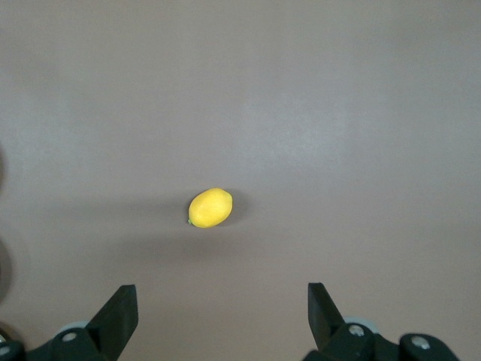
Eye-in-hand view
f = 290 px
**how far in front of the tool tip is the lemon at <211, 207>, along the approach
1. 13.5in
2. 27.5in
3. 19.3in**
1

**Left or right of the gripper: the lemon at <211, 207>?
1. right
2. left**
2

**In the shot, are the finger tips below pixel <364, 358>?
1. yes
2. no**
2

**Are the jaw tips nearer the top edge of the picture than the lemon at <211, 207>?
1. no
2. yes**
1

